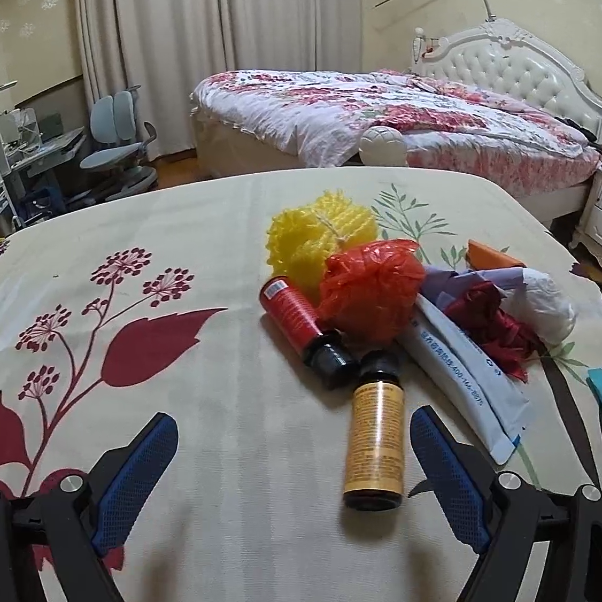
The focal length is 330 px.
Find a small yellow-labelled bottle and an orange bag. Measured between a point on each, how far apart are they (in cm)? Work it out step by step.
Small yellow-labelled bottle: at (375, 441), depth ≈ 11.6 cm
Orange bag: at (369, 287), depth ≈ 14.2 cm
Offset in the image plane ≈ 6.1 cm
Depth offset = 14.2 - 11.6 = 2.6 cm
Distance = √(offset in the image plane² + depth offset²) = √(6.1² + 2.6²) = 6.6 cm
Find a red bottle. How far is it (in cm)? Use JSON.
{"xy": [322, 352], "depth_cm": 15.4}
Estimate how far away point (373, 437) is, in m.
0.118
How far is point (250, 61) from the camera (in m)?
2.086
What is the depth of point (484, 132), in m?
0.688
